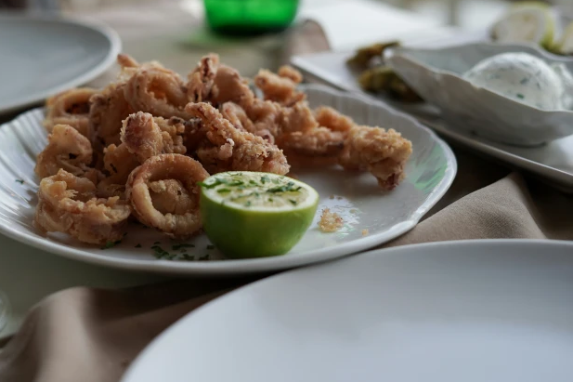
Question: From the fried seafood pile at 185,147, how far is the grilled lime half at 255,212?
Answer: around 88 millimeters

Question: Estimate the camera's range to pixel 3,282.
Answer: around 568 millimeters

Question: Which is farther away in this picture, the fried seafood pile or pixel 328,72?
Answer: pixel 328,72

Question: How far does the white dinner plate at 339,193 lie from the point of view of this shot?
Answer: around 635 millimeters

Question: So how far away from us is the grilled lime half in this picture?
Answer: around 534 millimeters

